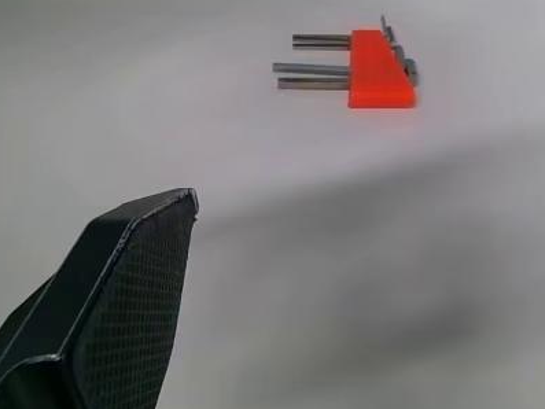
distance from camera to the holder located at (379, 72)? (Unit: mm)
Looks like 245 mm.
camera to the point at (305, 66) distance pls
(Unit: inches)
Around 9.8 in.
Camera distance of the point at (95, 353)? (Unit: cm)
That's 6.5 cm.
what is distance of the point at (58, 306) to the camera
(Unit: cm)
6.7 cm from the camera.
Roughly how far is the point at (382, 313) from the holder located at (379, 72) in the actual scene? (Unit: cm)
Around 12.2 cm.
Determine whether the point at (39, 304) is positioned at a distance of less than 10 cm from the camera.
yes
